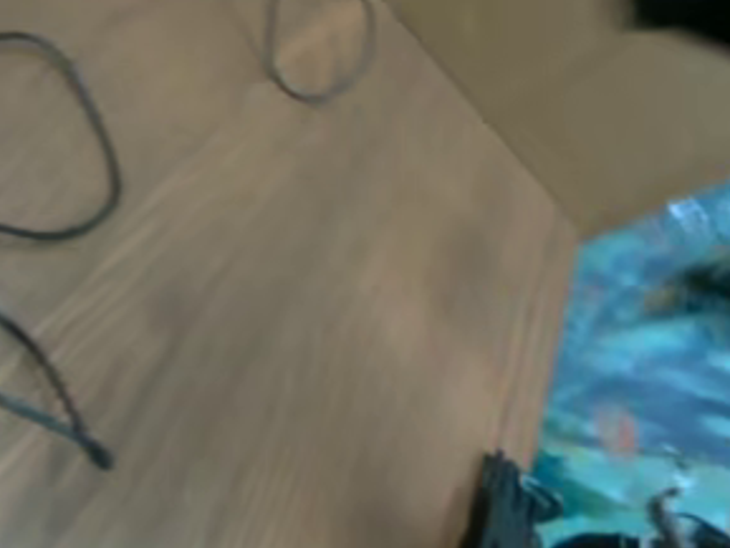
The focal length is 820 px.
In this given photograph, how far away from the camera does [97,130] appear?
578 mm

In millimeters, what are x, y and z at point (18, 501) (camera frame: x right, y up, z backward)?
(-191, -125, -444)

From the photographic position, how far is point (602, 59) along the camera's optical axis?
35.54 inches

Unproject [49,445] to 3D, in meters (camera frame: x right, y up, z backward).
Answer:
(-0.183, -0.099, -0.468)

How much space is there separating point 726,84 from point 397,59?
0.348 metres

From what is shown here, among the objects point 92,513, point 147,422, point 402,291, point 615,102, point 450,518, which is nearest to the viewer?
point 92,513

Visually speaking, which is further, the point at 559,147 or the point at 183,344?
the point at 559,147

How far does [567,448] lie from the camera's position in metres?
1.131

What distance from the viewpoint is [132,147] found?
0.595 metres

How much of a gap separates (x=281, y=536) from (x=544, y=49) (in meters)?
0.614

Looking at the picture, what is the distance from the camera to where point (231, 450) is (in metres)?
0.554

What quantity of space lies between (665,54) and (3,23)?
65.6 cm

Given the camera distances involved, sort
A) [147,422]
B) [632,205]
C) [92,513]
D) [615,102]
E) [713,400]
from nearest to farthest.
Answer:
[92,513]
[147,422]
[615,102]
[632,205]
[713,400]

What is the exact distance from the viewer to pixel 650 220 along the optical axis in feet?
3.324

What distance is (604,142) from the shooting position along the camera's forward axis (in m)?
0.965

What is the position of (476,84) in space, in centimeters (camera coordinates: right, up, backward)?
(12.9, 22.3, -96.9)

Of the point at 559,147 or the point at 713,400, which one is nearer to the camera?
the point at 559,147

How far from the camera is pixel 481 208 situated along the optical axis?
902 millimetres

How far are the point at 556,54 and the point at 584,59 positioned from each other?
3.0cm

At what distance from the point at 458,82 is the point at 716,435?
0.645 metres

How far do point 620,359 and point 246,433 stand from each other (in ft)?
2.447

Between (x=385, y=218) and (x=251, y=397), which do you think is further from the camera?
(x=385, y=218)

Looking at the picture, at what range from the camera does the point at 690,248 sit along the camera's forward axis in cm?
102.5
